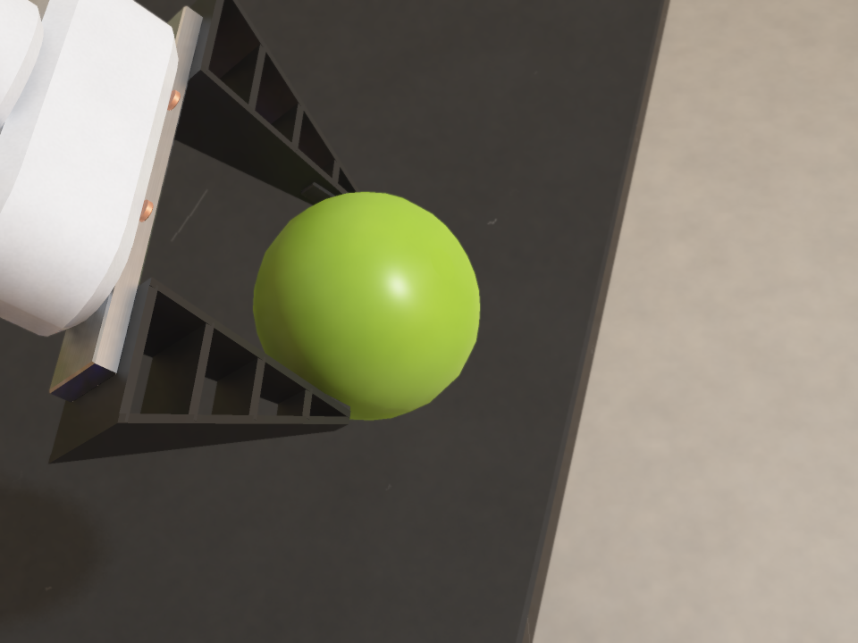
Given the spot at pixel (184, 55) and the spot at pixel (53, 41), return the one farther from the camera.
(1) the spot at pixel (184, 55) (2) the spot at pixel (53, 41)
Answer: (1)
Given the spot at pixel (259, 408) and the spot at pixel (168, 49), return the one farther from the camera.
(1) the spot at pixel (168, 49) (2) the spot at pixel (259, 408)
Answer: (2)
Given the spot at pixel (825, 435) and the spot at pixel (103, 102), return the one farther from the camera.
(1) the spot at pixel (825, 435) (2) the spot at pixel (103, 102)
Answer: (1)
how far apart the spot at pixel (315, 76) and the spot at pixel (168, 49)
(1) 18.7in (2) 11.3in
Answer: (1)
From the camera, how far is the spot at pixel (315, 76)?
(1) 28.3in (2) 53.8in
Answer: (1)
